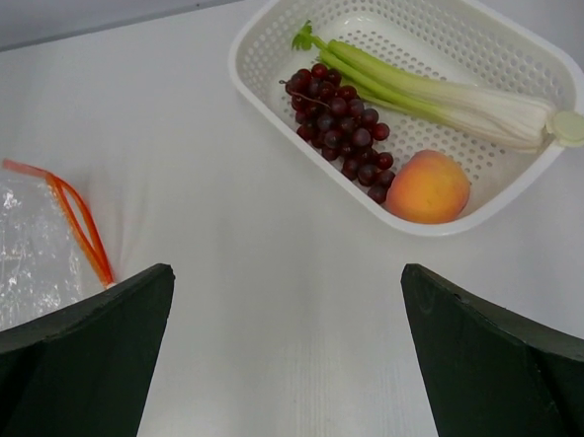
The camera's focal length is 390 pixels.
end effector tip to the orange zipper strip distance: 17 in.
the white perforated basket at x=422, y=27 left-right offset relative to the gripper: 6 in to the right.
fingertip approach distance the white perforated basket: 16 in.
